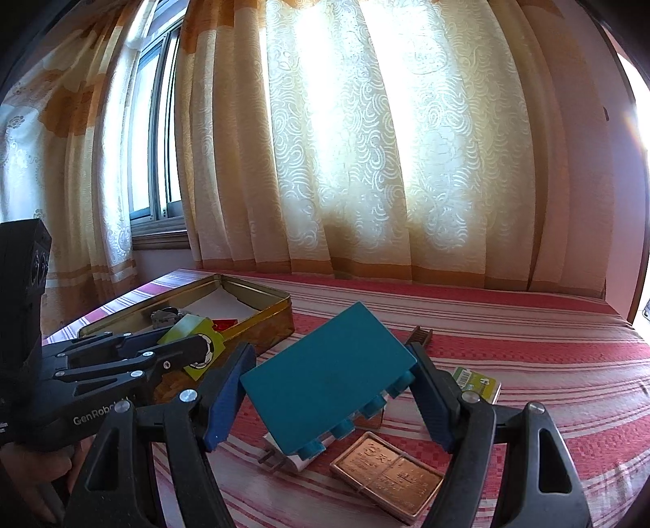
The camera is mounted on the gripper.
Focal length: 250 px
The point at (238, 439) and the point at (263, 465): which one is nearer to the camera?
point at (263, 465)
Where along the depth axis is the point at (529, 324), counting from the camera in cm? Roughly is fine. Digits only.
30
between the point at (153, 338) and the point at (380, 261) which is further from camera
point at (380, 261)
